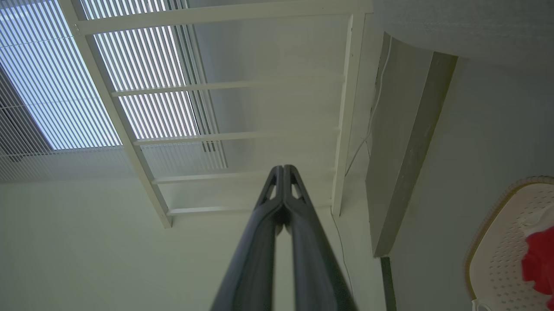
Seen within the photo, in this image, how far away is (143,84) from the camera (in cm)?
79.7

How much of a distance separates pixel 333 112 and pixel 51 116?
4.902ft

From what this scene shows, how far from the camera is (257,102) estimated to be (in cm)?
100.2

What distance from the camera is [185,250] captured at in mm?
1038

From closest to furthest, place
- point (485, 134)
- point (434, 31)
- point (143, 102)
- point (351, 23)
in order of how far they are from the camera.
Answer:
point (434, 31), point (485, 134), point (351, 23), point (143, 102)

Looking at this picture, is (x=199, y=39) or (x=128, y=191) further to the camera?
(x=128, y=191)

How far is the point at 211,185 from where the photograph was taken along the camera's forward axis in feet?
3.642

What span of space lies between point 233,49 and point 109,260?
1.196m

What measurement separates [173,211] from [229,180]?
0.323m

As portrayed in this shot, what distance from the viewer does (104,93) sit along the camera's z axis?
723mm

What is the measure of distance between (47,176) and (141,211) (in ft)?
2.345

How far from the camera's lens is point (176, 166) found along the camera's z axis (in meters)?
1.111

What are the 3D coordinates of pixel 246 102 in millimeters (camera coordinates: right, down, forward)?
(-142, -248, 1000)

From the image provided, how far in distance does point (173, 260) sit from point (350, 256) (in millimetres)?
864

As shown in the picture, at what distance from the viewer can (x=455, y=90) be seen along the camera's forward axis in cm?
56.1

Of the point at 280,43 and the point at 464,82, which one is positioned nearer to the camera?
the point at 464,82

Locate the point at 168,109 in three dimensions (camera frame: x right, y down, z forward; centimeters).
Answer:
(-44.2, -18.4, 86.0)

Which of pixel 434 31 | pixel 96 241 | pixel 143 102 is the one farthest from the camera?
pixel 96 241

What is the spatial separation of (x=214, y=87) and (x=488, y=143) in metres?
0.790

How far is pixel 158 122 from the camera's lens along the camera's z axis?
893 mm

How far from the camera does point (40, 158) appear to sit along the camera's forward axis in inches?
47.51

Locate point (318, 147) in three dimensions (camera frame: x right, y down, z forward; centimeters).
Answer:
(22.4, -4.0, 110.5)

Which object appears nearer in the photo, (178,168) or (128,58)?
(128,58)
